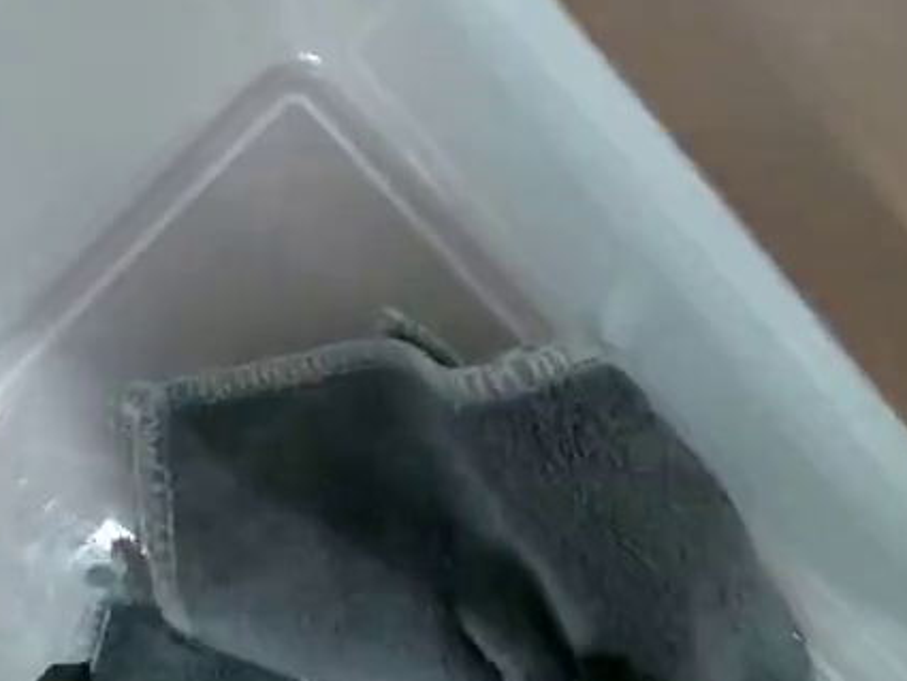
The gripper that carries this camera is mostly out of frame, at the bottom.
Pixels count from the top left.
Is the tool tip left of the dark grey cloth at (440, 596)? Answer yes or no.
yes
